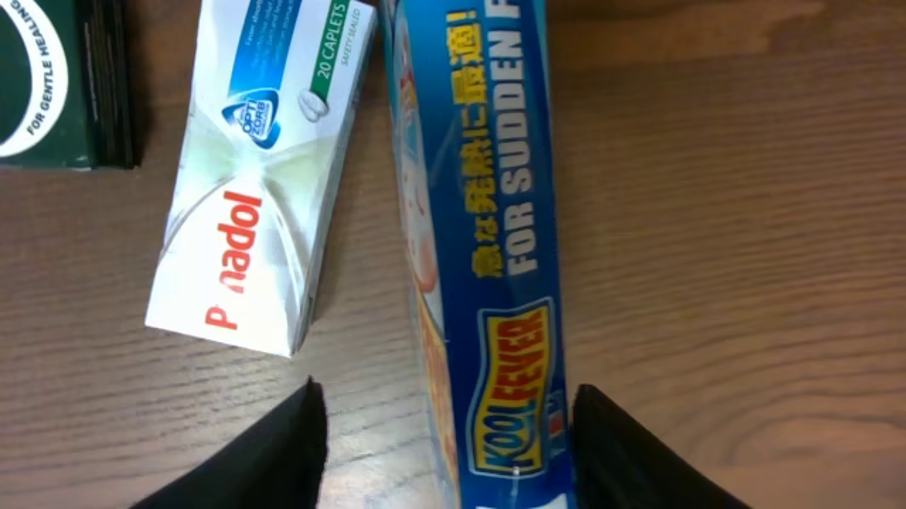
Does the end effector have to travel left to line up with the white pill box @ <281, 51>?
yes

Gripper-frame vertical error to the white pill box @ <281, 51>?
up: 6.9 cm

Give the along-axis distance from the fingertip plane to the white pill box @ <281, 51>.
approximately 7.8 cm

